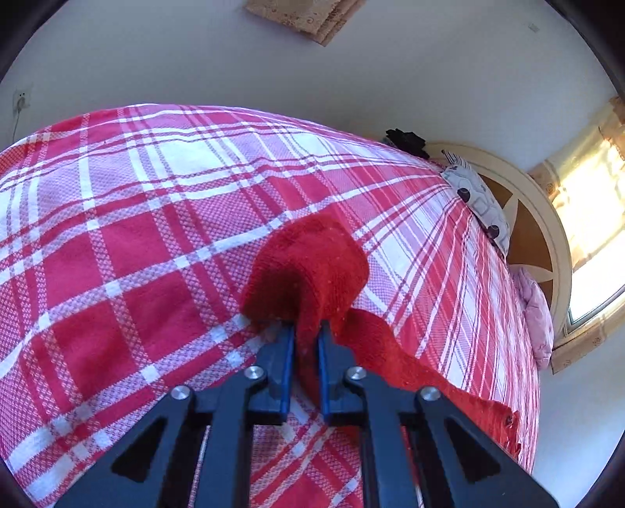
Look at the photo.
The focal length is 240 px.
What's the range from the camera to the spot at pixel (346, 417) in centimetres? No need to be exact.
6 cm
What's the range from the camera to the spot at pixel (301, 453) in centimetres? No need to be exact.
9 cm
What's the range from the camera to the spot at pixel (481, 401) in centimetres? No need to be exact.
17 cm
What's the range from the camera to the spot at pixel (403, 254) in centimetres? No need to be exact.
24 cm
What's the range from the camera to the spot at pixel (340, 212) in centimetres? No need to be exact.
20 cm
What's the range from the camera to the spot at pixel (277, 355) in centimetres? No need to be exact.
9 cm
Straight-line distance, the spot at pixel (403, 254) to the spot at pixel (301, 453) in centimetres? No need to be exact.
21 cm
